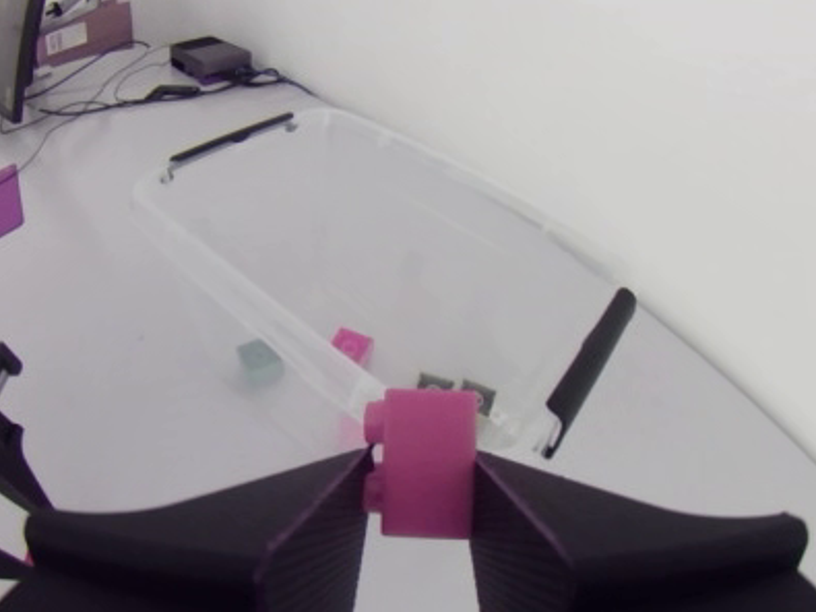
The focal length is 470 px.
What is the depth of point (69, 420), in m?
0.31
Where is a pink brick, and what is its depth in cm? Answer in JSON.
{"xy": [422, 464], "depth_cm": 9.6}
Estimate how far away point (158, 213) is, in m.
0.23
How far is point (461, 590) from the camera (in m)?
0.29
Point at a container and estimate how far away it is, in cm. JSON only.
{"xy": [226, 141], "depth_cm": 28.7}
